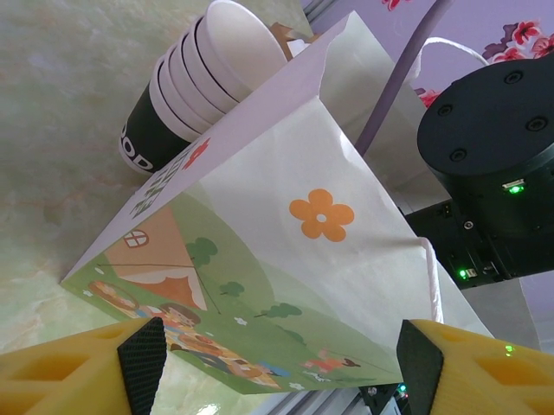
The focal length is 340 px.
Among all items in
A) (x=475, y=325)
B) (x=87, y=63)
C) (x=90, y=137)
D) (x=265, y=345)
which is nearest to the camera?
(x=475, y=325)

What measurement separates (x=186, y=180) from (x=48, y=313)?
19.0 centimetres

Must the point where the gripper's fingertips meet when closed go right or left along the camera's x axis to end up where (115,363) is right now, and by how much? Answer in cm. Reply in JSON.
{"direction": "left", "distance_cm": 3.4}

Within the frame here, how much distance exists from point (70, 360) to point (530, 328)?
0.840ft

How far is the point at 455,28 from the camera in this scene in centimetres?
70.5

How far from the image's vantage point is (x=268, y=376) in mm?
295

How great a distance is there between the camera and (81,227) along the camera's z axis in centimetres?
29.8

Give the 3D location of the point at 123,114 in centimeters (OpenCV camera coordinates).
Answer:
(-16.8, -10.2, 37.0)

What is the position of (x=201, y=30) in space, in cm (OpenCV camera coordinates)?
(-5.4, -12.7, 24.2)

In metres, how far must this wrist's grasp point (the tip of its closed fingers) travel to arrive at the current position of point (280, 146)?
0.056

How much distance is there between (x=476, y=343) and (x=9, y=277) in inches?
11.84

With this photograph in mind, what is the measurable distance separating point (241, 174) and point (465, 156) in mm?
89

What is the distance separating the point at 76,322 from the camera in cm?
27.0

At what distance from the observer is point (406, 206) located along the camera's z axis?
27.2 centimetres

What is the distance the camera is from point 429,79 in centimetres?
74.9

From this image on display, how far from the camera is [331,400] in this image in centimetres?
43.8

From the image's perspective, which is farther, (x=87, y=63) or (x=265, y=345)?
(x=87, y=63)

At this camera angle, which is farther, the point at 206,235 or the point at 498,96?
the point at 206,235

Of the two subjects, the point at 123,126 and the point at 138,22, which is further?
the point at 138,22

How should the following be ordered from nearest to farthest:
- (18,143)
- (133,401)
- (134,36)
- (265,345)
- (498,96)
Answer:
(133,401) < (498,96) < (265,345) < (18,143) < (134,36)

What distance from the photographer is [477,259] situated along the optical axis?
18.8cm

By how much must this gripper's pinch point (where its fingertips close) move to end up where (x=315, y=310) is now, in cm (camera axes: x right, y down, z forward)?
(2.0, 2.7, 9.2)

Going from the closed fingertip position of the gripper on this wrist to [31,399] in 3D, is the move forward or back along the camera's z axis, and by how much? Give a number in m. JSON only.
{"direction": "back", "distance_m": 0.043}

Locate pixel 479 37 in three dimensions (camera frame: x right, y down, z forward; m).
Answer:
(0.411, -0.344, 0.682)

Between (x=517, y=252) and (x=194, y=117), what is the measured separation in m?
0.236

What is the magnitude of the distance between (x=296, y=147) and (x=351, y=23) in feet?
0.348

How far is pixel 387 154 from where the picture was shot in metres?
0.247
